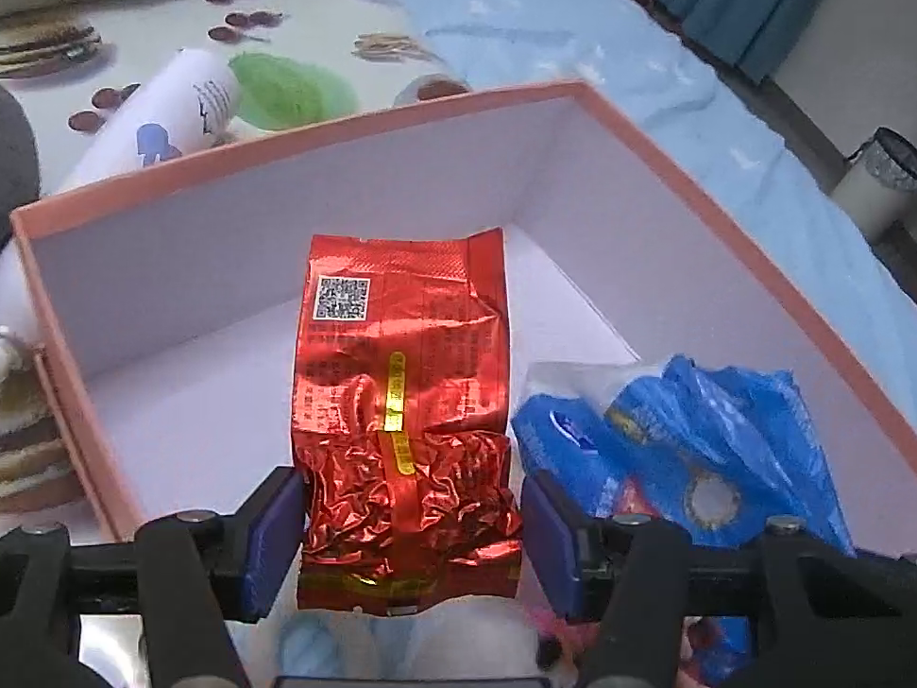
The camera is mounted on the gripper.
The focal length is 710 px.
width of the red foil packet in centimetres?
Around 5.2cm.

